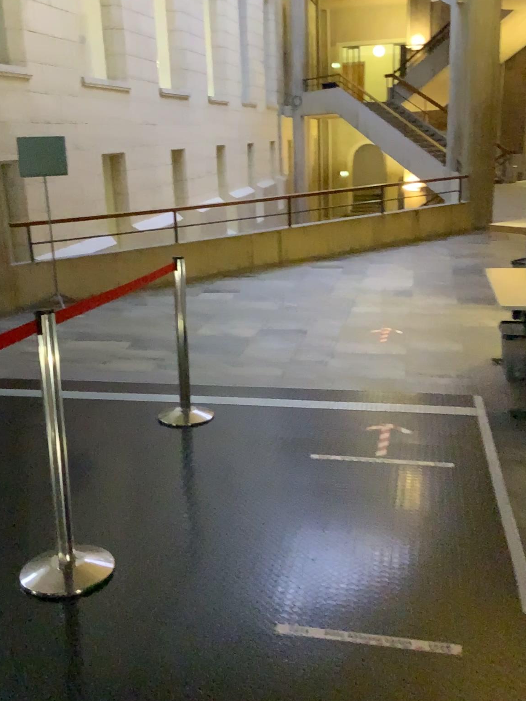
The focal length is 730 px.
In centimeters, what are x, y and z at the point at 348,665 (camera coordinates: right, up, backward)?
(26, -95, -223)

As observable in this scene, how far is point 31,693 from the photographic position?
2.14 metres

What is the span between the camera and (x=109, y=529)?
309 cm

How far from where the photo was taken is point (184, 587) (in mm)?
2661

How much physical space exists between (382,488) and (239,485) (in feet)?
2.23

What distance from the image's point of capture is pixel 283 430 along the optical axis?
4.27 metres

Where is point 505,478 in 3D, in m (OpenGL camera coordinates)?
(1.20, -0.63, -3.63)

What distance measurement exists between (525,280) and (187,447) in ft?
8.13

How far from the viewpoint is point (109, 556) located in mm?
2858

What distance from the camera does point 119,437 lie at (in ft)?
13.9

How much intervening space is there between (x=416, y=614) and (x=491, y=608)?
0.27 meters

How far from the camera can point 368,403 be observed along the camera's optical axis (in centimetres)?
471

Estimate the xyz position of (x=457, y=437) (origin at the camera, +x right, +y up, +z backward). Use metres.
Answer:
(1.08, -0.48, -4.06)

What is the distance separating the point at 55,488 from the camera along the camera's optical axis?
273 cm

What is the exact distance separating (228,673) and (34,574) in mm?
843

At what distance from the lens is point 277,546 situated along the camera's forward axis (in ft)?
9.61

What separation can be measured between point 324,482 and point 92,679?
160 centimetres
